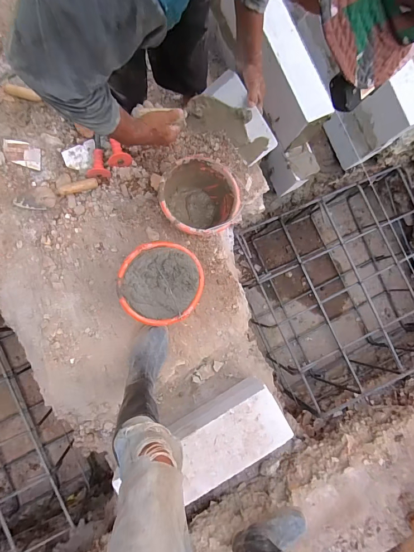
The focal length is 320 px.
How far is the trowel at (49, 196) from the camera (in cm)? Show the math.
Edge pixels: (12, 201), (97, 187)
True size ≈ 28.7 cm
Apparent size = sqrt((97 - 12)^2 + (201 - 187)^2) = 86 px
Distance = focal length * true size / apparent size = 320 * 28.7 / 86 = 106.8 cm
